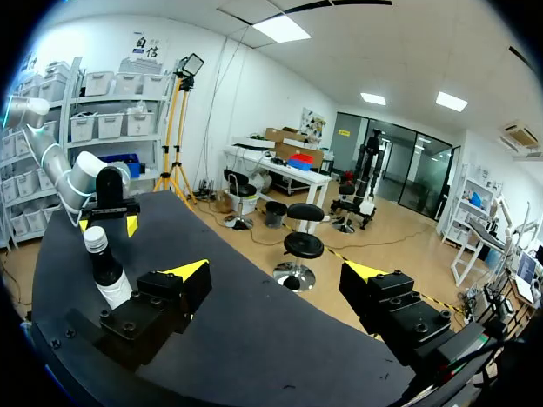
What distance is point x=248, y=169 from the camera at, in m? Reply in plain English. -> The camera is separated from point x=248, y=169 by 2.61 metres.
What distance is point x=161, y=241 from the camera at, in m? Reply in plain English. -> The camera is separated from point x=161, y=241 by 0.48 metres.
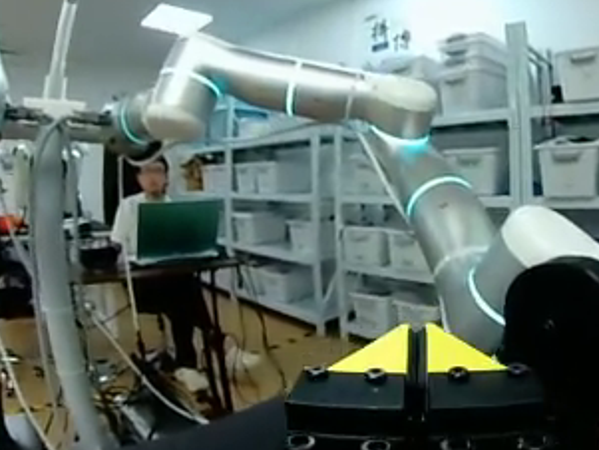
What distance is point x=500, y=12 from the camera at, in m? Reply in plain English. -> The camera is separated from point x=500, y=12 by 2.07 metres.
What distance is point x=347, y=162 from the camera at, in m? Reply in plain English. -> The camera is separated from point x=347, y=162 by 2.41 metres.
